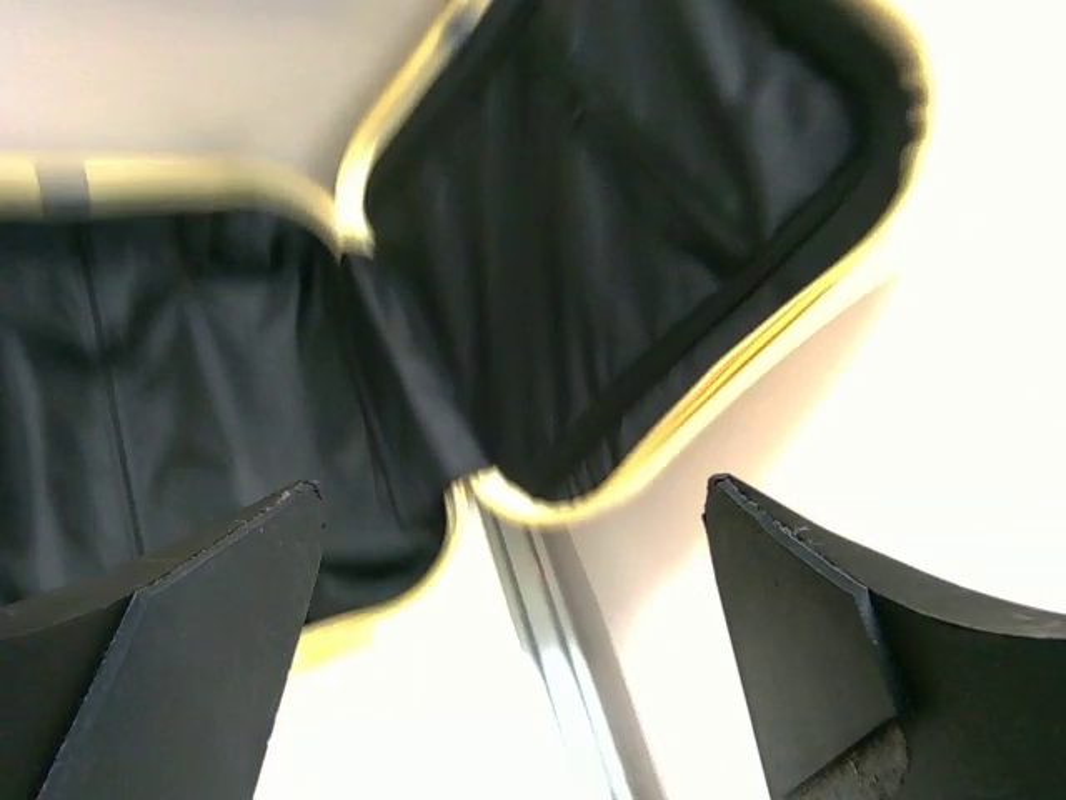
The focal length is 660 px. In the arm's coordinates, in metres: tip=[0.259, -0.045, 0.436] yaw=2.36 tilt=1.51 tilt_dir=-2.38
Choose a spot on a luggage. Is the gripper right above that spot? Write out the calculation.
Luggage: at (583, 250)
Going straight down, the gripper lands at: (323, 760)
Gap right in the image ≈ 0.102 m
Gap up in the image ≈ 0.293 m
Image right, in the arm's axes = (cos(yaw), sin(yaw)) = (cos(2.36), sin(2.36)) = (-0.710, 0.704)
Image up, in the arm's axes = (-sin(yaw), cos(yaw)) = (-0.704, -0.710)
Move = gap right · image right + gap up · image up = 0.102 · (-0.710, 0.704) + 0.293 · (-0.704, -0.710) = (-0.279, -0.136) m
Target = tip + move = (0.259, -0.045) + (-0.279, -0.136) = (-0.020, -0.181) m
Distance to move = √((-0.279)² + (-0.136)²) = 0.310 m
Lined up (within 0.02 m)? 0.310 ≥ 0.02, so no
